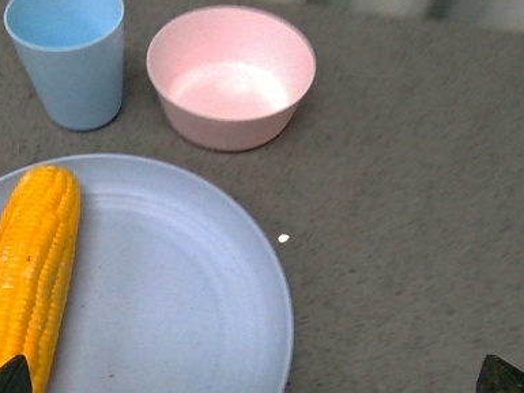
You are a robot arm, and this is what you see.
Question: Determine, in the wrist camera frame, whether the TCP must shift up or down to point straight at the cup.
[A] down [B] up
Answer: B

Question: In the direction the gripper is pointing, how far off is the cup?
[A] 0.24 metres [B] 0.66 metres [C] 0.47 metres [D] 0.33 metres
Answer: D

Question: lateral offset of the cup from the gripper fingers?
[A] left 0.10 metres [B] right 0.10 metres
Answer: A

